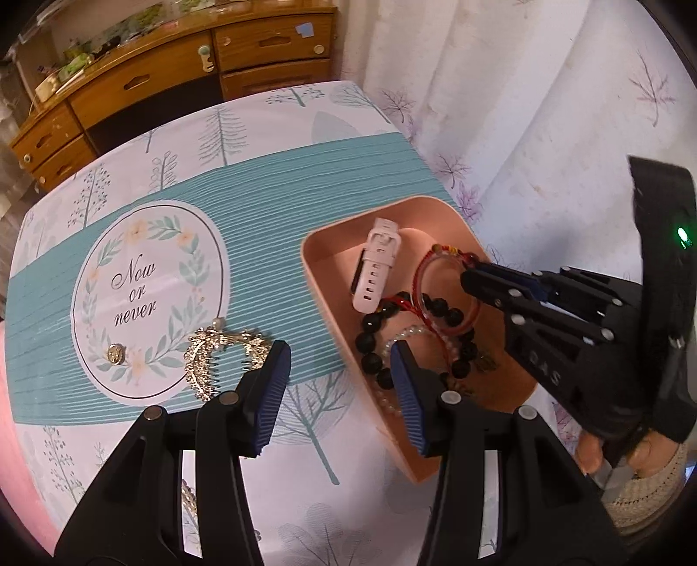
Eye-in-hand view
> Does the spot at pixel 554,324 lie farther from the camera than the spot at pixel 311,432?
No
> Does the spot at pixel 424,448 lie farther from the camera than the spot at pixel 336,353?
No
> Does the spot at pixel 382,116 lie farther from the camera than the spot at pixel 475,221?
No
